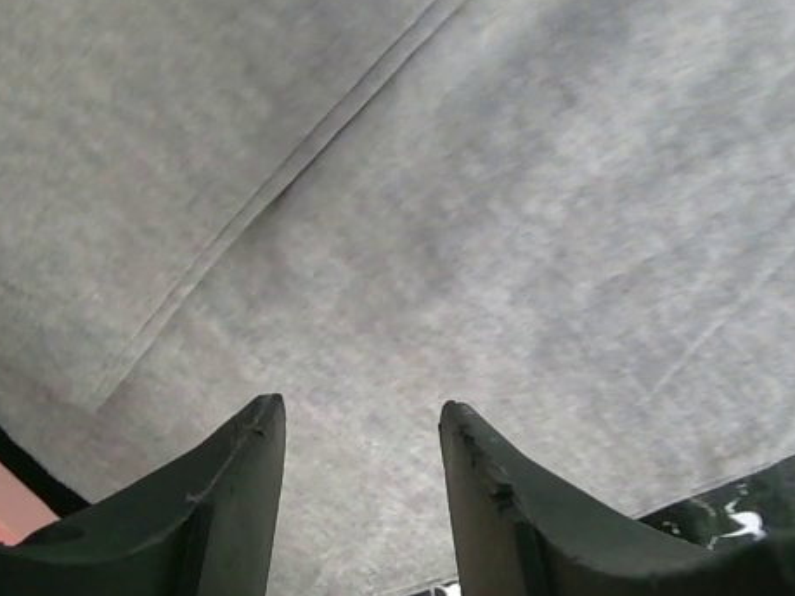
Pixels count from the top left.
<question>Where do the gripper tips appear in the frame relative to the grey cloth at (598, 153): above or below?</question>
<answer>Below.</answer>
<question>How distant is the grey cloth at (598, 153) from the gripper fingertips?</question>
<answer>0.082 meters.</answer>
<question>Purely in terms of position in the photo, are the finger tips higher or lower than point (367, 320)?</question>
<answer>Lower.</answer>
